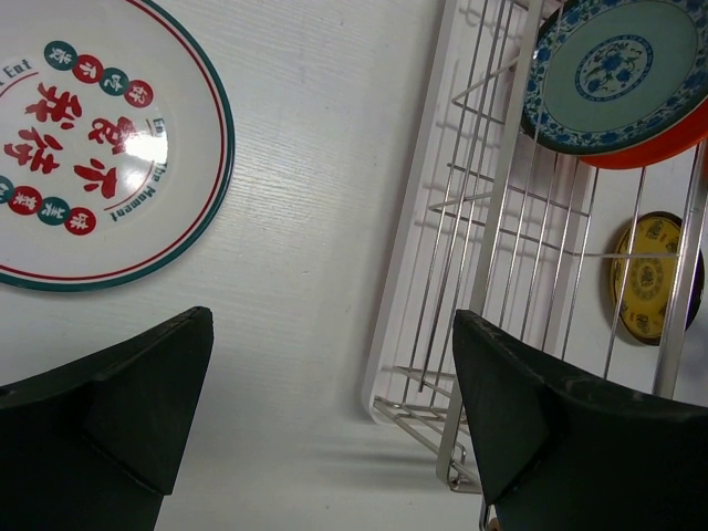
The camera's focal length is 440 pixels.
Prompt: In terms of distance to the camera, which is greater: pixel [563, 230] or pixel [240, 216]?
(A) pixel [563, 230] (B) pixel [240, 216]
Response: (A)

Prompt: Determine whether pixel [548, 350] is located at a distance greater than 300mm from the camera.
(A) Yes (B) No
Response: (A)

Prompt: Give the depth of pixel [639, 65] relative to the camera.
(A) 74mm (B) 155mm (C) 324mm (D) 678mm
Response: (C)

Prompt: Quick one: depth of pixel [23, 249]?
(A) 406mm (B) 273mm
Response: (B)

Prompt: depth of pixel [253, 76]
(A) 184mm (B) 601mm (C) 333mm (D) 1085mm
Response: (C)

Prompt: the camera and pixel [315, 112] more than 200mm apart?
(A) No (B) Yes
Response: (B)

